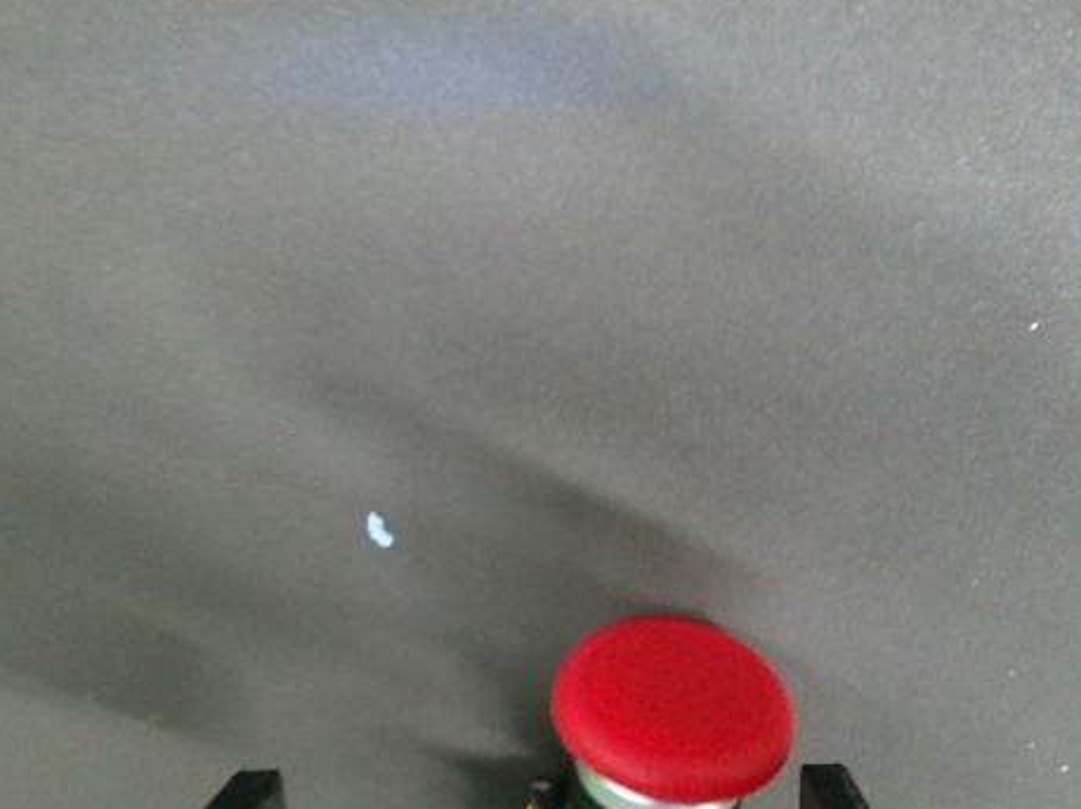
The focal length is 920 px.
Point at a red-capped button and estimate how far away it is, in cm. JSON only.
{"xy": [669, 708], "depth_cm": 13.8}
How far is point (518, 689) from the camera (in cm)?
16.5
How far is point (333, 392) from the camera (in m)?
0.142
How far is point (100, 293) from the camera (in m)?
0.136
